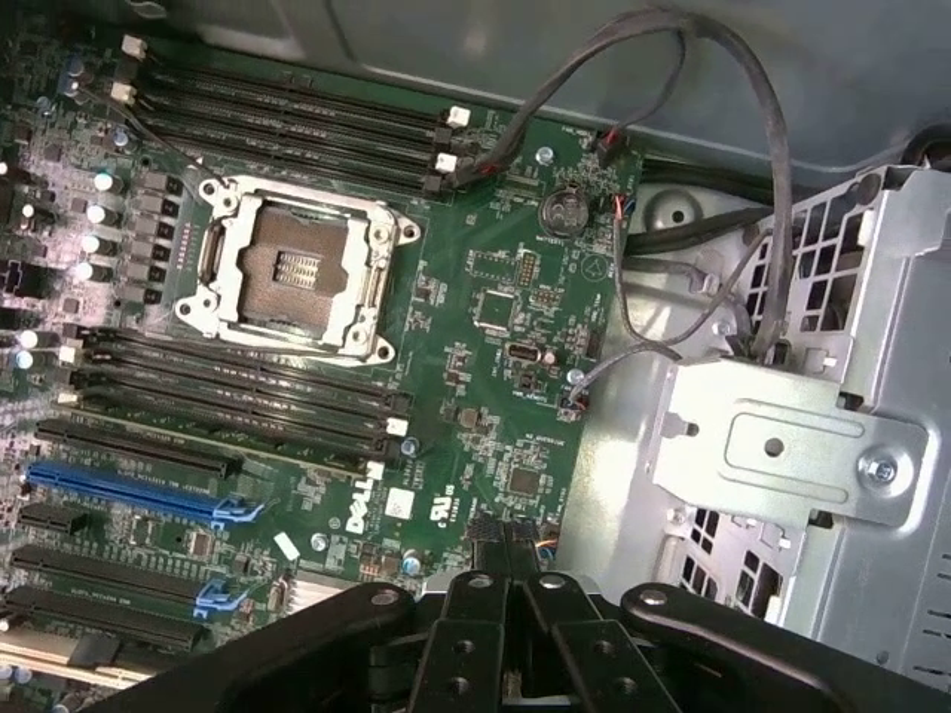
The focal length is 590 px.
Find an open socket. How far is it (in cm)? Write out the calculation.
Position in the image: (290, 268)
Opposite edges: (203, 250), (383, 289)
Apparent span = √((383 - 203)² + (289 - 250)²) = 184 px
True span ≈ 8.4 cm
Distance = focal length · true span / apparent span = 590 · 8.4 / 184 = 26.9 cm
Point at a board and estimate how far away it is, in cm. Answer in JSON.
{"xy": [491, 282], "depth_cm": 26.8}
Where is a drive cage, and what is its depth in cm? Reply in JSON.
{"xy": [832, 446], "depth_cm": 18.8}
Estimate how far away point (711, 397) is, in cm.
18.7
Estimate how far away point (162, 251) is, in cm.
26.7
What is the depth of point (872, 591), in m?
0.19
